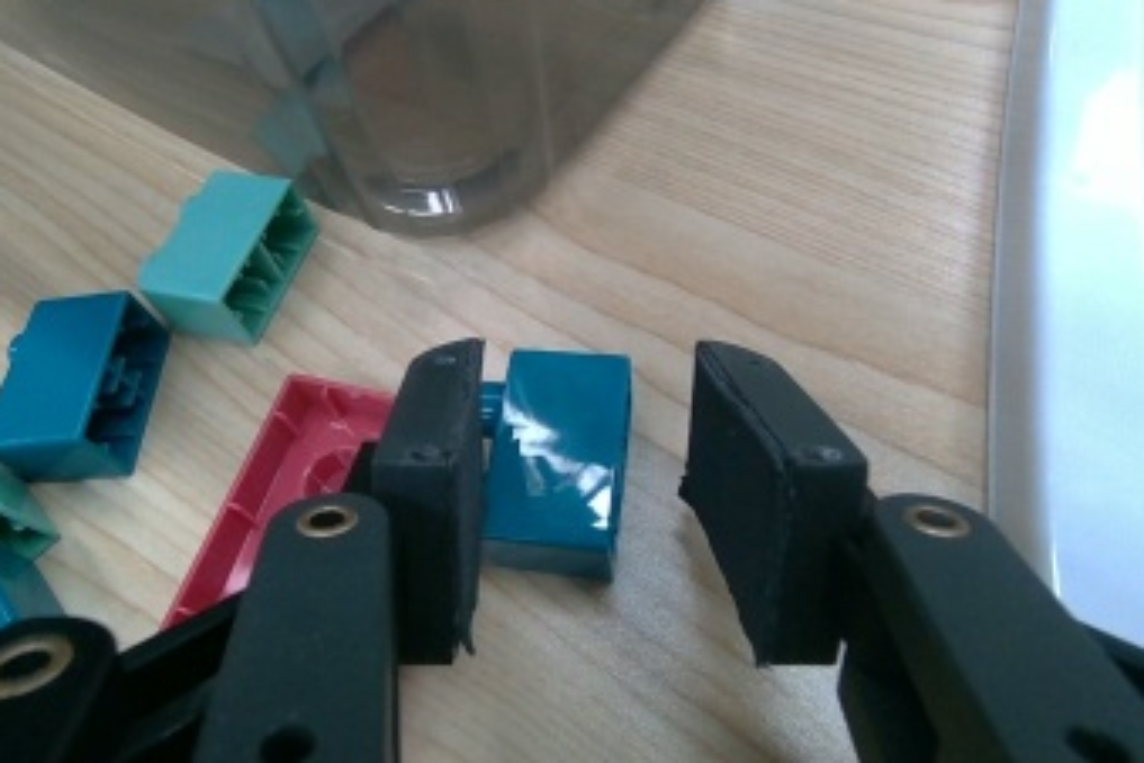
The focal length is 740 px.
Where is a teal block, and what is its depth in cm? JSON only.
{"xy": [217, 271], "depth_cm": 13.8}
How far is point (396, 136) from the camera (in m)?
0.13
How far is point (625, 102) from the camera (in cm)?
16.8
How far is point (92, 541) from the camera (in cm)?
12.8
